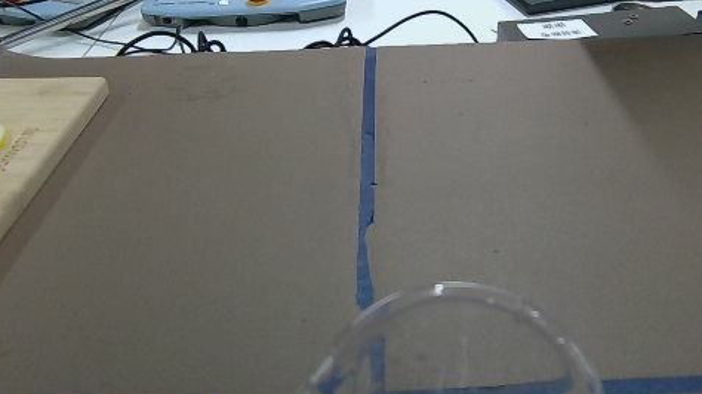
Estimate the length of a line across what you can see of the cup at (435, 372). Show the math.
True size ≈ 13.9 cm
Edge pixels: (314, 372), (594, 372)
Size in the image = 594 - 314 = 280 px
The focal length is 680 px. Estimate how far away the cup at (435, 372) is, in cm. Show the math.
Depth = focal length * true size / size in the image = 680 * 13.9 / 280 = 33.8 cm
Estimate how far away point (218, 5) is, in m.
0.984
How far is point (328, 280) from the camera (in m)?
0.405
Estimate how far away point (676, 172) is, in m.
0.487
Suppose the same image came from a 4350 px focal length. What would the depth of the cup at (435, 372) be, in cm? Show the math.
Depth = focal length * true size / size in the image = 4350 * 13.9 / 280 = 215.9 cm
